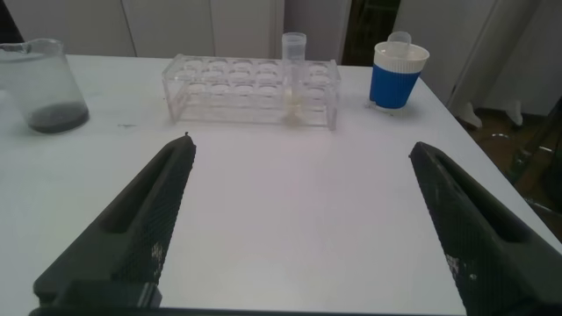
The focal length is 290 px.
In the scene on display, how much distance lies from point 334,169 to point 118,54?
143.0 centimetres

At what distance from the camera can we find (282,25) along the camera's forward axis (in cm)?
105.5

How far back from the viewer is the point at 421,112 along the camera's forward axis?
460 millimetres

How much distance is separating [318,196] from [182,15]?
1.281 m

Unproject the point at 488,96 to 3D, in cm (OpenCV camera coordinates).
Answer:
(135.0, -41.4, 181.5)

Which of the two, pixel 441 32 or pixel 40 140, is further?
pixel 441 32

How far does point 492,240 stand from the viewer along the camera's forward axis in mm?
75

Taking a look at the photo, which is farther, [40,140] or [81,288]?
[40,140]

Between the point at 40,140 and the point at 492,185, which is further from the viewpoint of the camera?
the point at 40,140

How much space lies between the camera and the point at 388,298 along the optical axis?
0.232 metres

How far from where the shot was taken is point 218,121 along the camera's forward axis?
0.421 metres

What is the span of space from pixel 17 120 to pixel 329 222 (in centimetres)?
47.0

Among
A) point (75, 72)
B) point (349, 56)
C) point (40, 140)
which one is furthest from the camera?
point (349, 56)

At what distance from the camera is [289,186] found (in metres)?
0.325

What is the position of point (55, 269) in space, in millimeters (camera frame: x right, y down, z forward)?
(-52, 25, 65)

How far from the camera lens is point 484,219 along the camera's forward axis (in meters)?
0.081

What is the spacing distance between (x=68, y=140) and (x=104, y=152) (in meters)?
0.064

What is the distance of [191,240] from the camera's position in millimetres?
268

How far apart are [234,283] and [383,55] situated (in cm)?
35.9

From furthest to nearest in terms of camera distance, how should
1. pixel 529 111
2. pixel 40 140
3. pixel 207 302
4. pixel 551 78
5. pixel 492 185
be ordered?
pixel 529 111 > pixel 551 78 > pixel 40 140 > pixel 492 185 > pixel 207 302

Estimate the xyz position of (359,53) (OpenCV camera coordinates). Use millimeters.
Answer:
(752, -1000, 2647)

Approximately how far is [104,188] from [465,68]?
169.0cm

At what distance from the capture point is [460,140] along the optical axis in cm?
40.6
